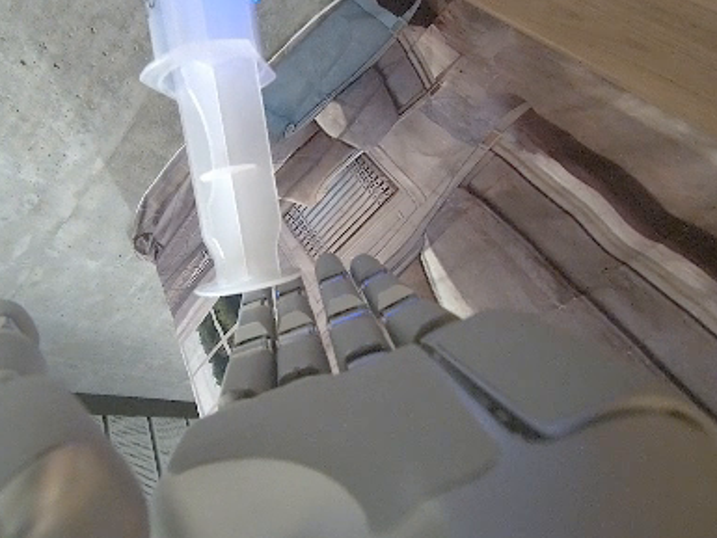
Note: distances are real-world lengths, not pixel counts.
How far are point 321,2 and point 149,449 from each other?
1484mm

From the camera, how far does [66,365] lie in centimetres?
122.7

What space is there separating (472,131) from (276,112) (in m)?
0.403

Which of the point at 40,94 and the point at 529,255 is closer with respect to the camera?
the point at 529,255

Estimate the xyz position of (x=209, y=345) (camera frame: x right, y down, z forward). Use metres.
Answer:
(-0.311, 0.146, 0.819)

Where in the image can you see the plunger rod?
(235,168)

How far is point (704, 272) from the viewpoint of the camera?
467mm

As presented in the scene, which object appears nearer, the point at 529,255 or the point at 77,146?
the point at 529,255

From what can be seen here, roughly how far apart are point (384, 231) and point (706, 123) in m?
0.362

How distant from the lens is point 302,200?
0.790 metres

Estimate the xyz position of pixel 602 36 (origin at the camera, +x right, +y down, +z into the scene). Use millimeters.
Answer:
(251, -230, 523)

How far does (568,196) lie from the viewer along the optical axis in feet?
1.736

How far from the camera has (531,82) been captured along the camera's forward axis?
61.6 cm

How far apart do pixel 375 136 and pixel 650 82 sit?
0.352m

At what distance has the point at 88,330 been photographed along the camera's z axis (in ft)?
3.864

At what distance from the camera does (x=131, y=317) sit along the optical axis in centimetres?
124.1

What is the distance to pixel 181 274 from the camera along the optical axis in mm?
945

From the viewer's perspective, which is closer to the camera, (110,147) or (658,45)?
(658,45)
